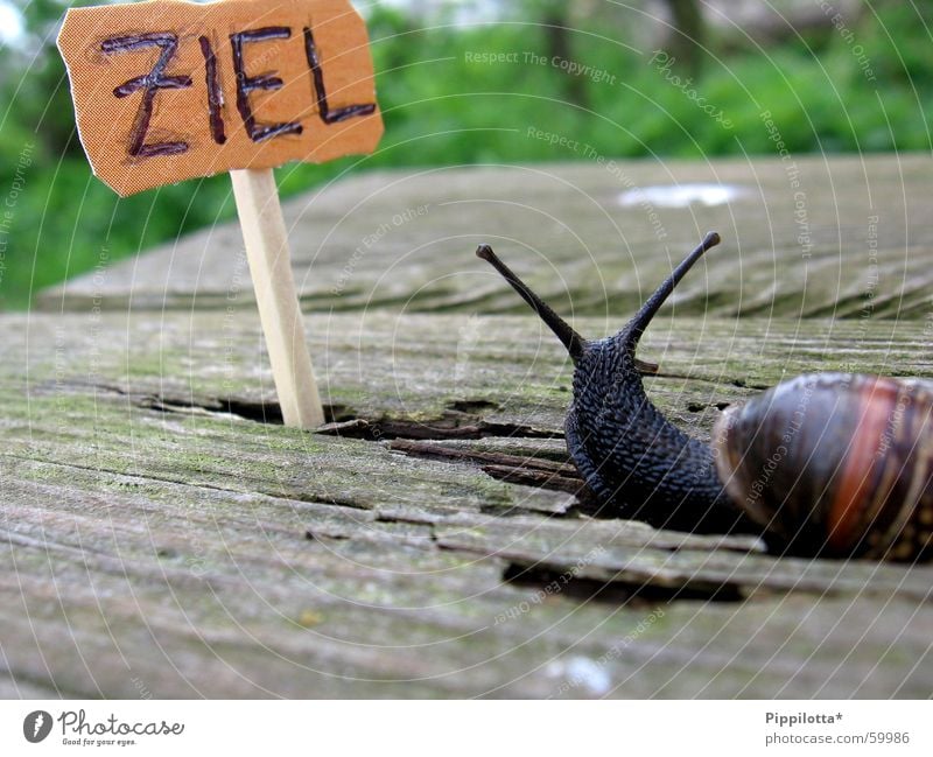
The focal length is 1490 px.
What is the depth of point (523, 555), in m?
0.092
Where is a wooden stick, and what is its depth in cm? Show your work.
Pixel: (276, 296)
Edge pixels: (251, 170), (304, 427)
Size in the image = √((304 - 251)² + (427 - 170)²) = 262 px
Physical size ≈ 2.1 cm
Distance from the camera = focal length · physical size / size in the image = 1490 · 2.1 / 262 = 11.9 cm
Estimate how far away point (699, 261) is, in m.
0.160
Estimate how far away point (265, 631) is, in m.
0.086
